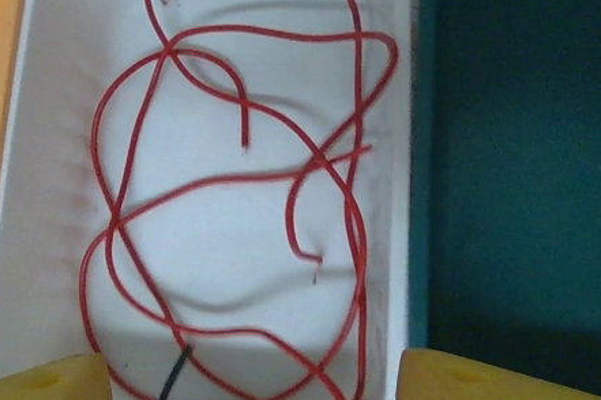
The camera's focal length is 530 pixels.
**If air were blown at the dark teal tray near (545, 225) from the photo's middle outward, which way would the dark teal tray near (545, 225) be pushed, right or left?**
right

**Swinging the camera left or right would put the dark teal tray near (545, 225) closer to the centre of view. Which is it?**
right

